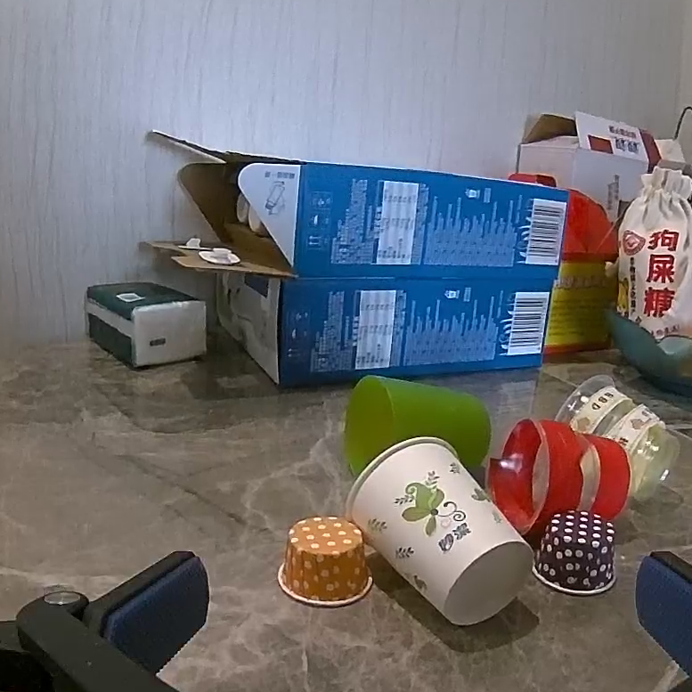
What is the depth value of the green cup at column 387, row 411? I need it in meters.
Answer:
The depth is 0.417 meters.
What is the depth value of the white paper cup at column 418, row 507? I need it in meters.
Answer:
The depth is 0.314 meters.
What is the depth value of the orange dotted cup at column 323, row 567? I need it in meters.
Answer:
The depth is 0.315 meters.
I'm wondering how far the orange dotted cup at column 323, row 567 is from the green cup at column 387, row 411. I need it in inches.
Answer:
They're about 5.1 inches apart.
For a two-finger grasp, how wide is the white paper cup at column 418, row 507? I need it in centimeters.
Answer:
The white paper cup at column 418, row 507: about 5.7 centimeters.
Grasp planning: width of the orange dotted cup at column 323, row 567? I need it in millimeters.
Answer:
Just about 41 millimeters.
